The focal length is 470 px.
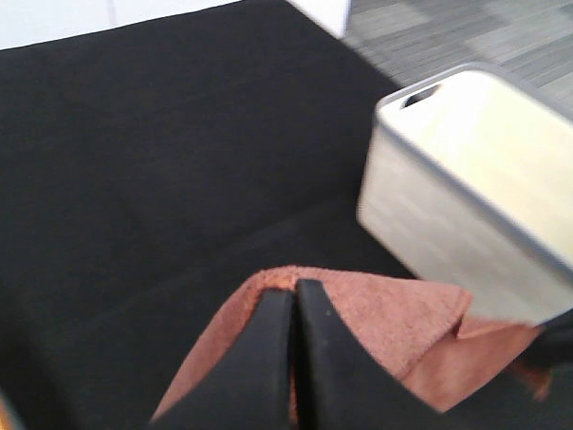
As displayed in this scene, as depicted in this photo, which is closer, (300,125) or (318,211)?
(318,211)

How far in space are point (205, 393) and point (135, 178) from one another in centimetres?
70.5

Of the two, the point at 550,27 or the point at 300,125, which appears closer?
the point at 300,125

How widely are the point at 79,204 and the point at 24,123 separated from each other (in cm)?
21.3

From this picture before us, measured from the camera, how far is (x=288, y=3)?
114.5 cm

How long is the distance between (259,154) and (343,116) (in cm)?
19.7

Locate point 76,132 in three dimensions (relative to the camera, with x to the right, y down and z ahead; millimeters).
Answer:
(-351, -139, 786)

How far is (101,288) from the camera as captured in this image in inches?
24.18

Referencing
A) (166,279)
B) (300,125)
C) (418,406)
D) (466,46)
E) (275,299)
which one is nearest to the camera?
(418,406)

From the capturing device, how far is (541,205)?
0.662m

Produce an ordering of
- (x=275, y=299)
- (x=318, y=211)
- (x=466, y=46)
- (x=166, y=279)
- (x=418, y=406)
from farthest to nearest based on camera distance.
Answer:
1. (x=466, y=46)
2. (x=318, y=211)
3. (x=166, y=279)
4. (x=275, y=299)
5. (x=418, y=406)

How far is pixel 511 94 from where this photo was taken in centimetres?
63.7

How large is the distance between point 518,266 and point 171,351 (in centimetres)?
40.1

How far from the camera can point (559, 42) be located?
2.391 m

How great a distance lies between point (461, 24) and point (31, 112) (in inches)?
88.68

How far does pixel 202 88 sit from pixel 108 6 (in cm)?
26.6

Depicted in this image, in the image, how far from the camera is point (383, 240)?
0.656 m

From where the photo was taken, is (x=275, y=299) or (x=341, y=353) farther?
(x=275, y=299)

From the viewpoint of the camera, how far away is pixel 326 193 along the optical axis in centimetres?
75.6

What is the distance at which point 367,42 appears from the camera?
2.208m

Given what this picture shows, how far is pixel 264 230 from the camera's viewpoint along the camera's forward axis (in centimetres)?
69.7

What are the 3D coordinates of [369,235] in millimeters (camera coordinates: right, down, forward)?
(125, 31, 708)

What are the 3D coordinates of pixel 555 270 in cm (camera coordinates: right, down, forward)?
(25.8, 5.2, 45.4)
